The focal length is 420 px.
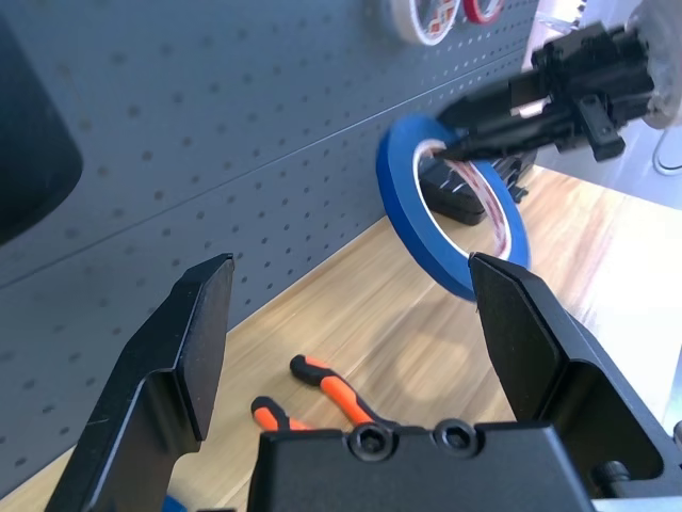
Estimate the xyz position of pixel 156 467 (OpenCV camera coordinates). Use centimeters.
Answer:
(-3.5, 4.0, 8.0)

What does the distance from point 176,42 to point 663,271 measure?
1.489ft

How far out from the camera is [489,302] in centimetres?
11.9

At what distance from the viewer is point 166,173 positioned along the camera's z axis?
22.7 centimetres

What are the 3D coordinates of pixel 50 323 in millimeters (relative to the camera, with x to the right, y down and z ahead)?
(-143, 32, 206)

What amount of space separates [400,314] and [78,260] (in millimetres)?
238

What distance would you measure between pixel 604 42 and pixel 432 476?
27.2cm

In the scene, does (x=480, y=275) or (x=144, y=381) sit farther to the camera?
(x=480, y=275)

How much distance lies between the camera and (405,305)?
1.182 feet

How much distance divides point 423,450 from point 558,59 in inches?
10.56

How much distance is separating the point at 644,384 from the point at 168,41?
1.249 feet

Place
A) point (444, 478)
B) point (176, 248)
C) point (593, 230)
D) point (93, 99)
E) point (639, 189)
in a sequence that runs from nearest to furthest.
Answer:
point (444, 478), point (93, 99), point (176, 248), point (593, 230), point (639, 189)

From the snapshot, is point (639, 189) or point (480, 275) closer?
point (480, 275)

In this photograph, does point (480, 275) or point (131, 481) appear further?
point (480, 275)

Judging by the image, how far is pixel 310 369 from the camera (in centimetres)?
30.7

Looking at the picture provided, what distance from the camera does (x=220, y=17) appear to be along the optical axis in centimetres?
21.4

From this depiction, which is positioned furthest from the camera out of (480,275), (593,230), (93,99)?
(593,230)

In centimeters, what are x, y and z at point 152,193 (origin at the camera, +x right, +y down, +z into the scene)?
(-10.1, -3.5, 22.6)

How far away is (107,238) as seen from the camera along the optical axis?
0.215 meters

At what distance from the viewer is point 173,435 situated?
0.087 meters

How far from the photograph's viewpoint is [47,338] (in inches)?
8.15

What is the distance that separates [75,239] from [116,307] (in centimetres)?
4.8

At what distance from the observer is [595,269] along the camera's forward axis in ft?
1.316
